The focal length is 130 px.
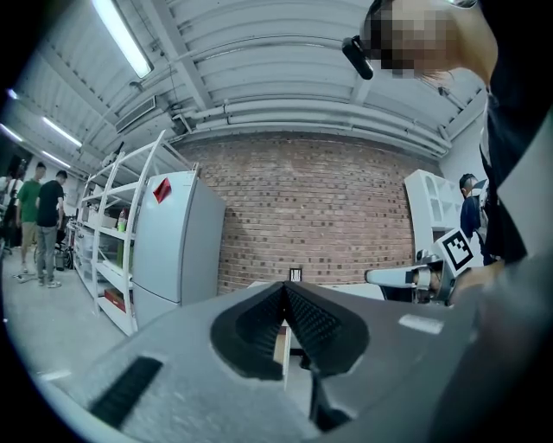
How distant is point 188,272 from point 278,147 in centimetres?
155.7

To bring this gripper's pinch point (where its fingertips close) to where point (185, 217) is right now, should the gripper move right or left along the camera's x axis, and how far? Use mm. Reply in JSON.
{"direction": "left", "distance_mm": 597}

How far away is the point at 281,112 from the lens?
124.4 cm

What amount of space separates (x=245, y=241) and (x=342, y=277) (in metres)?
1.005

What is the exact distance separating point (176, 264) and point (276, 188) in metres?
1.101

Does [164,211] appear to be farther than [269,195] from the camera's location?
No

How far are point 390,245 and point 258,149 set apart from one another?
6.189 ft

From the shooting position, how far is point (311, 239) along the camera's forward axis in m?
1.221

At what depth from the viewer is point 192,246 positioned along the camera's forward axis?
0.779 metres

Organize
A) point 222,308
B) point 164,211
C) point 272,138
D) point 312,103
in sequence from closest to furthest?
point 222,308 < point 164,211 < point 312,103 < point 272,138

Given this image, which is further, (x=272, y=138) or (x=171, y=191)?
(x=272, y=138)

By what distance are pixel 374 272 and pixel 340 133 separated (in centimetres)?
190.3

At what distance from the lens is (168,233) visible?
0.669 metres

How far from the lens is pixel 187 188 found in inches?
28.64

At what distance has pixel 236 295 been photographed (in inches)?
3.32

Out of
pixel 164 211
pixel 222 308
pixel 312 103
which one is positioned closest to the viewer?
pixel 222 308

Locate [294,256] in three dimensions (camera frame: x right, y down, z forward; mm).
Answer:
(132, 345, 1197)

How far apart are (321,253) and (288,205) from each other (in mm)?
572

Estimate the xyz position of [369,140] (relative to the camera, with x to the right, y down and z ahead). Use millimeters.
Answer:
(1247, -1113, 1445)

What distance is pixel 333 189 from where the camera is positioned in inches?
51.74

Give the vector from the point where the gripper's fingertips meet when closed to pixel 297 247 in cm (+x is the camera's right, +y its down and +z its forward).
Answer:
(15.8, 21.2, 110.1)

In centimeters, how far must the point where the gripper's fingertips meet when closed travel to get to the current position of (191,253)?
91.2

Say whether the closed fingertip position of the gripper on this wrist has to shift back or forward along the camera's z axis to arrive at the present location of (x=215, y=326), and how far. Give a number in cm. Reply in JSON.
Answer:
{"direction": "back", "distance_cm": 6.6}

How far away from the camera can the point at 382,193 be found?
1273mm

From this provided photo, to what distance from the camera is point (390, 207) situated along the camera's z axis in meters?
1.233

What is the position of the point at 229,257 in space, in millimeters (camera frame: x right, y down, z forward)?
(-509, 375, 1227)

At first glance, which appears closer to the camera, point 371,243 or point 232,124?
point 371,243
